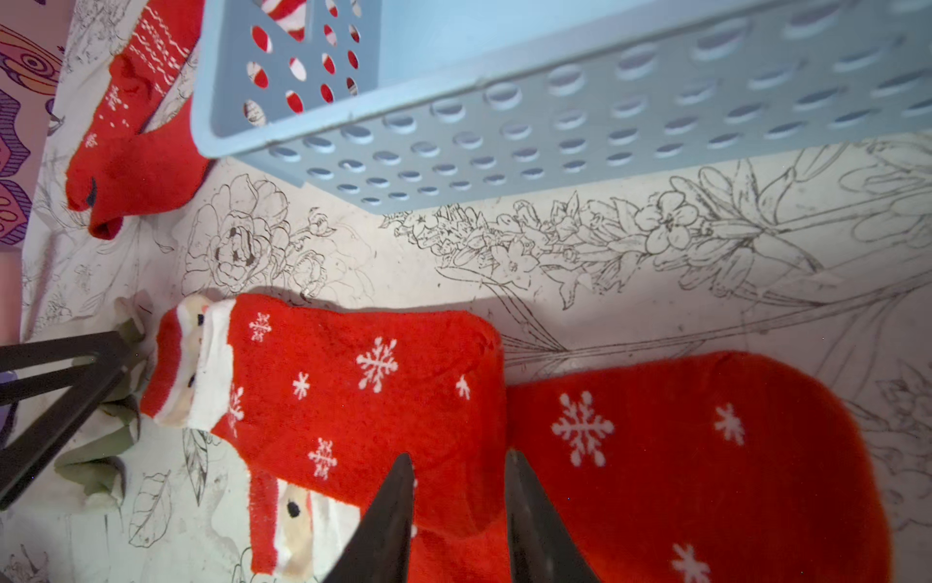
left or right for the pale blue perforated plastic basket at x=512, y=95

Right

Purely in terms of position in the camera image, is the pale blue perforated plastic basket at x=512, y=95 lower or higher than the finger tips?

Higher

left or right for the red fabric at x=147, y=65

Left

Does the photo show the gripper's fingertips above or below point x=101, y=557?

Above

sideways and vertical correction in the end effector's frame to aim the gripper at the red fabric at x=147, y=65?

28.1 cm to the left / 12.2 cm up

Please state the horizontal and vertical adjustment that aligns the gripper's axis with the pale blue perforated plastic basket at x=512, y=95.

1.3 cm to the right / 9.1 cm up

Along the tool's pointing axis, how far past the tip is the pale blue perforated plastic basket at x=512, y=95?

3.2 cm

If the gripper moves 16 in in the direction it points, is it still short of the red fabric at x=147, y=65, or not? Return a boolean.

False

